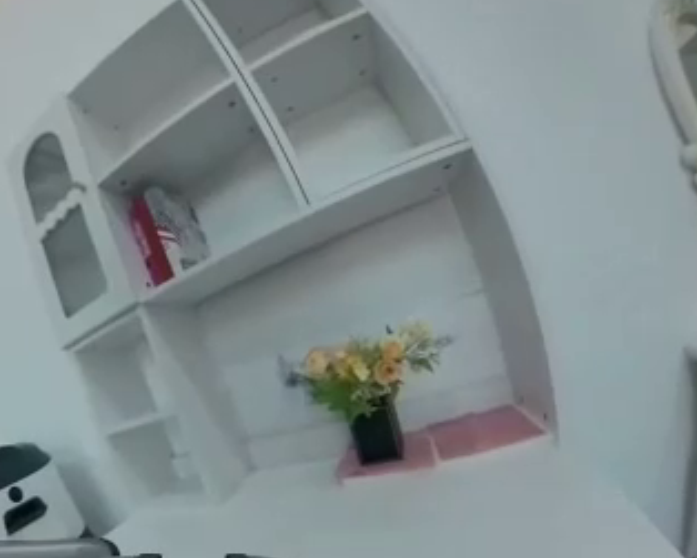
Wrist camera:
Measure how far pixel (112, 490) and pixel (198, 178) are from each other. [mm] Roughly 1115 mm
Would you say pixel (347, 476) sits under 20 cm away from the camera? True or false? False
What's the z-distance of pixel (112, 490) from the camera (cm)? Roughly 82.2 cm
